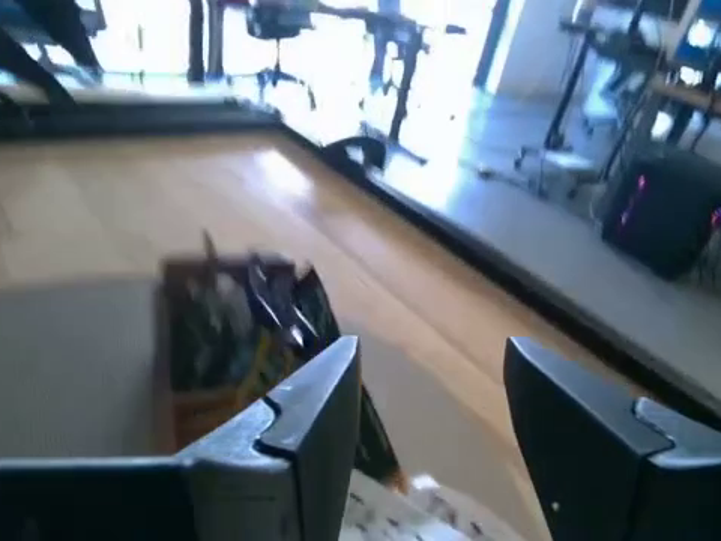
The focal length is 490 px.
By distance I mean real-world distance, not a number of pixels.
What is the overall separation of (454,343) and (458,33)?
9.671 feet

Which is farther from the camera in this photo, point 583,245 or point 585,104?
point 585,104

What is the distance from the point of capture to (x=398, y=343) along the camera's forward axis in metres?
0.339

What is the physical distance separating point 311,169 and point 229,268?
32.7 centimetres

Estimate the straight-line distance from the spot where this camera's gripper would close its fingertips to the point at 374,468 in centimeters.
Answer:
9.8

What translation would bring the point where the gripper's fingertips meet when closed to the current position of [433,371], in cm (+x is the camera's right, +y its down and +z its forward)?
(3.0, 4.9, 21.2)

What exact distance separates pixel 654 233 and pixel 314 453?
9.432 feet

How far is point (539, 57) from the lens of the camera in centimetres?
462.0

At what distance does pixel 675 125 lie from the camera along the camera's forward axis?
267.1 cm

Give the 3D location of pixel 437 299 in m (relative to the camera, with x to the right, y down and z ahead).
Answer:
(0.064, 0.024, 0.393)

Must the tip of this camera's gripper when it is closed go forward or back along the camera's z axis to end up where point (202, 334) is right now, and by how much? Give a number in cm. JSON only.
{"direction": "forward", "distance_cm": 12.4}

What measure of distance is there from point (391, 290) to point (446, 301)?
46 millimetres

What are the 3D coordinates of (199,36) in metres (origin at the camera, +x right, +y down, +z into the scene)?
(-0.804, -1.171, 2.495)

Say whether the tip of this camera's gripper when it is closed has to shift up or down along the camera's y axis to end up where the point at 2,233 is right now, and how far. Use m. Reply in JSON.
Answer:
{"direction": "up", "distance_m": 0.044}

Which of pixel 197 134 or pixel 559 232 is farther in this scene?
pixel 559 232

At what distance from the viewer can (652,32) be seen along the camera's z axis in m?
2.703

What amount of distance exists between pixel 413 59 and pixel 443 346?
310.9 cm

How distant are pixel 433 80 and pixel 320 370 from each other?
4.807 meters

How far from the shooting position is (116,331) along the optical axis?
0.985ft

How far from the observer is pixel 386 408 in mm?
288

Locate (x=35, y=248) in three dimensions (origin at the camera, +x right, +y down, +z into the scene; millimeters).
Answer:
(-224, -15, 352)

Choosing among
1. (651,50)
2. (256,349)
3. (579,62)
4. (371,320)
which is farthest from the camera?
(579,62)

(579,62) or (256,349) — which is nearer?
(256,349)

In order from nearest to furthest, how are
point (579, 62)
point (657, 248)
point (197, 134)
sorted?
1. point (197, 134)
2. point (657, 248)
3. point (579, 62)

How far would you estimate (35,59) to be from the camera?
29.3 cm

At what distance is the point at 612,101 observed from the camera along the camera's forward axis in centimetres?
328.9

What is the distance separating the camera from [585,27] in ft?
9.934
